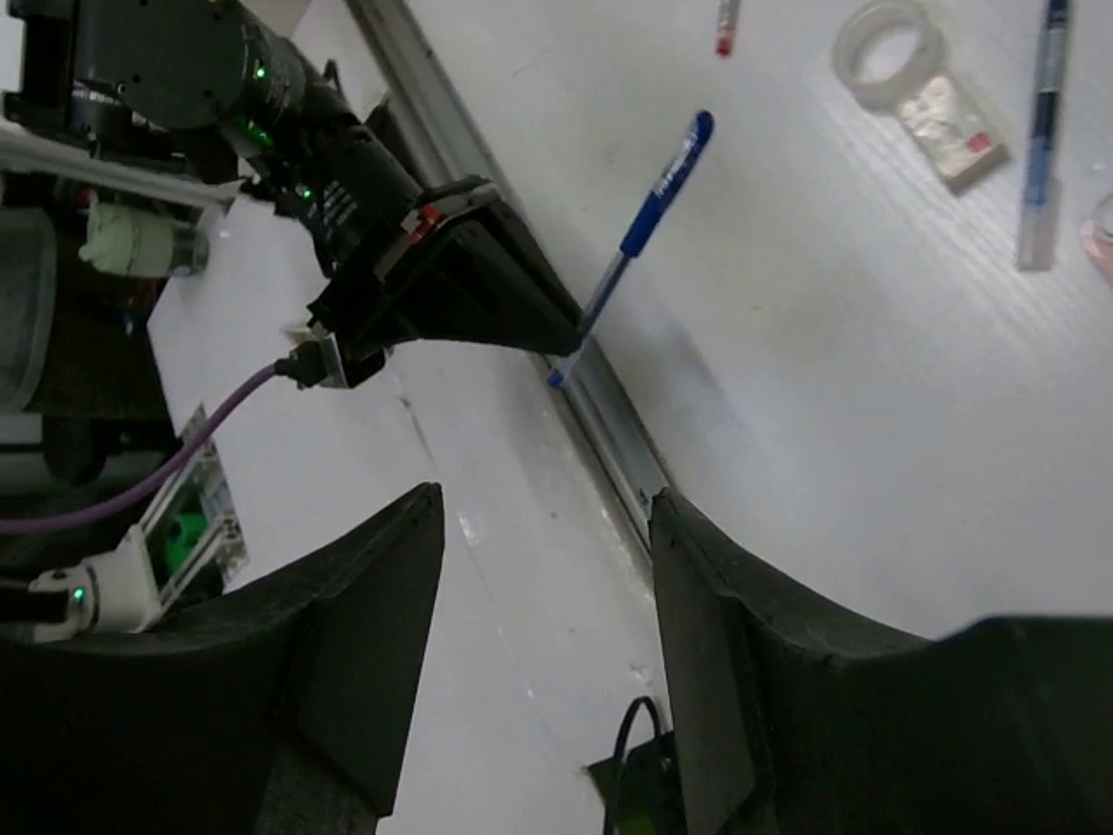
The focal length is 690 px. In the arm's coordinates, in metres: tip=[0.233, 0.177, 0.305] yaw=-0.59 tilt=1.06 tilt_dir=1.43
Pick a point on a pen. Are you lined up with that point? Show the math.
Pen: at (1040, 190)
Where the gripper would land if it went straight down: (883, 465)
Gap right in the picture ~ 0.076 m
Gap up in the picture ~ 0.136 m
Picture right, in the arm's axes = (cos(yaw), sin(yaw)) = (cos(-0.59), sin(-0.59)) = (0.831, -0.556)
Picture up, in the arm's axes = (-sin(yaw), cos(yaw)) = (0.556, 0.831)
Move = gap right * picture right + gap up * picture up = 0.076 * (0.831, -0.556) + 0.136 * (0.556, 0.831) = (0.139, 0.071) m
Goal = tip + move = (0.233, 0.177) + (0.139, 0.071) = (0.372, 0.248) m
Distance to move = sqrt(0.139**2 + 0.071**2) = 0.156 m
Lined up (within 0.02 m)? 0.156 >= 0.02, so no
